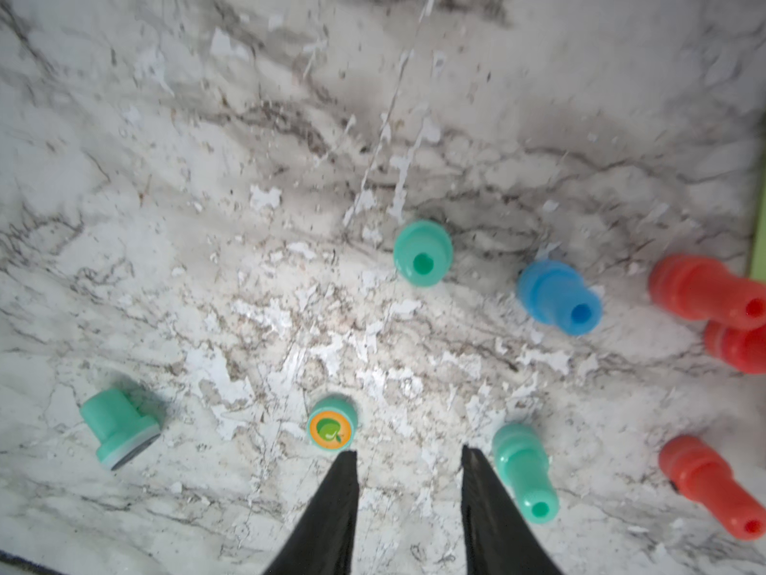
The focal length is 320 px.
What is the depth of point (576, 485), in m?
0.182
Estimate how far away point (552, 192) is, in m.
0.147
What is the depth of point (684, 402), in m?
0.168
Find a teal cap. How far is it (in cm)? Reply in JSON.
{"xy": [124, 430], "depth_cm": 16.3}
